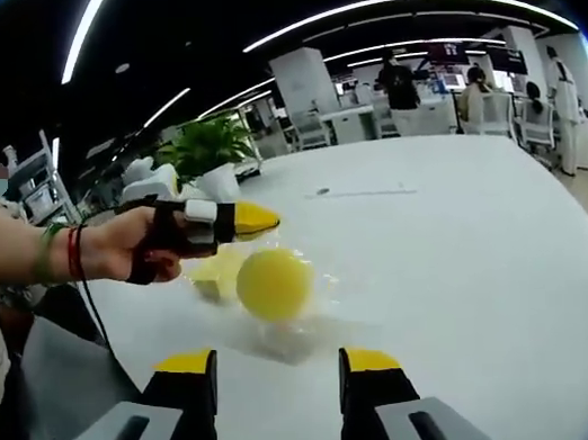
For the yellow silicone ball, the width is 2.9 inches.
